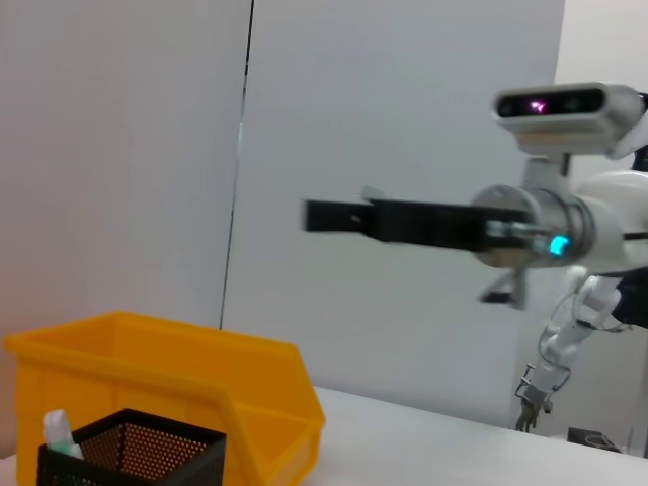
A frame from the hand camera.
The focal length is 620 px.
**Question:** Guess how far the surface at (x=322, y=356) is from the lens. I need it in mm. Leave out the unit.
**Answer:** 830

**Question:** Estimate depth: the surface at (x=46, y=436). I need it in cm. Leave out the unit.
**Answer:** 31

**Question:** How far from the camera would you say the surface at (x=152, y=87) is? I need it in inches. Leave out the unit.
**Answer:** 26

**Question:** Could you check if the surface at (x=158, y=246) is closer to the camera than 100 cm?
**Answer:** yes

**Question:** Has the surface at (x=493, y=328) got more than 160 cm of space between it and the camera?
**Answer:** no

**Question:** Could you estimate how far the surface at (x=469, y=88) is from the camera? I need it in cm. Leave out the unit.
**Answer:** 76

